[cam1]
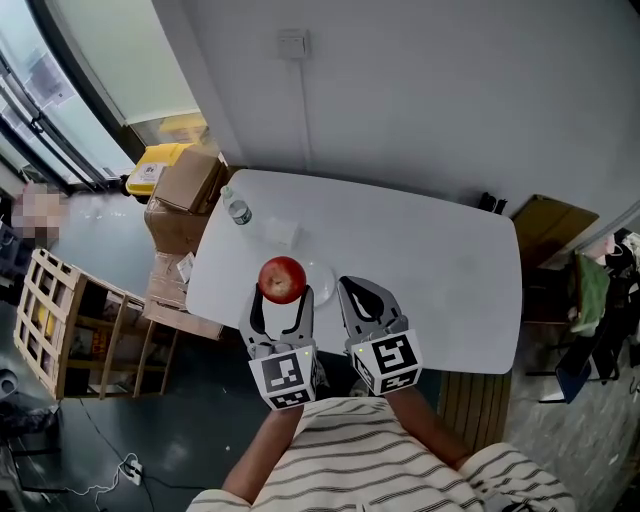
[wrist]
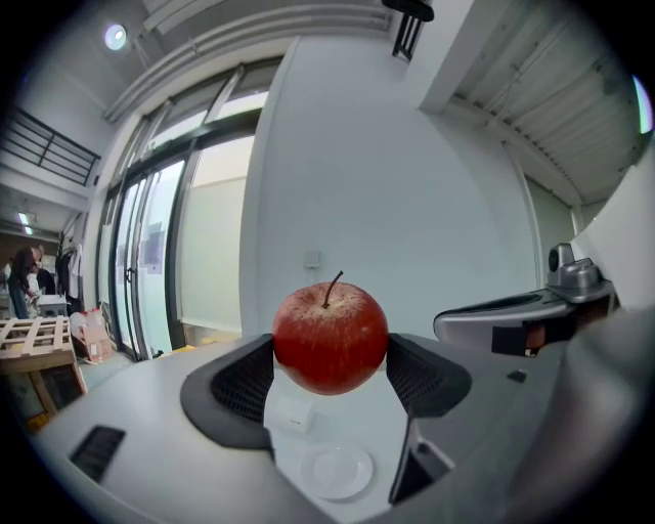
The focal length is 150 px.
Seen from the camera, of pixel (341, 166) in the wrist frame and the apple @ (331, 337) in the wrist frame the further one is pixel (341, 166) in the wrist frame.
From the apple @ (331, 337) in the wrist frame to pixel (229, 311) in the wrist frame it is 123.1 centimeters.
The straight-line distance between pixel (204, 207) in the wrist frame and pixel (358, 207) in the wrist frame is 129.3 centimeters.
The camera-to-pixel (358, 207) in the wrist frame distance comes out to 72.9 centimeters.
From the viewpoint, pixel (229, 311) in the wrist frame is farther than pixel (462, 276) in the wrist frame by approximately 31.6 centimeters.
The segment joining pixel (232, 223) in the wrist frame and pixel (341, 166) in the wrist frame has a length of 89.4 centimeters.
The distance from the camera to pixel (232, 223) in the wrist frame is 106.3 centimeters.
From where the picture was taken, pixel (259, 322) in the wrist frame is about 68.9 centimeters away.
